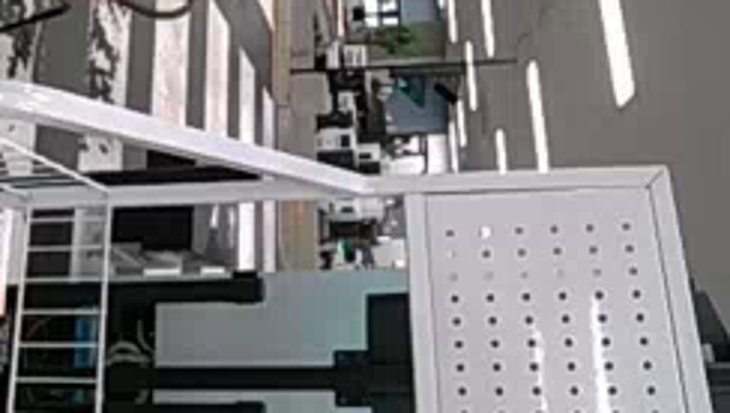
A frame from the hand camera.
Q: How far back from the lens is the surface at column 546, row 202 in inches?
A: 19.9
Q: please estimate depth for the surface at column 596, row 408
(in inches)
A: 18.9
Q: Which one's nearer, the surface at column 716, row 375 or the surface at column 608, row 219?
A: surface at column 608, row 219
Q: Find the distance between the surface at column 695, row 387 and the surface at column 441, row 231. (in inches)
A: 7.6
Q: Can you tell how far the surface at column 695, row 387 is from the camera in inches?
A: 18.9
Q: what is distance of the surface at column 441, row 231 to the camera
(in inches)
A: 19.9
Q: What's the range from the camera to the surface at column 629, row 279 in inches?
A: 19.4
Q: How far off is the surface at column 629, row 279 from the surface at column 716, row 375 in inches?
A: 38.2
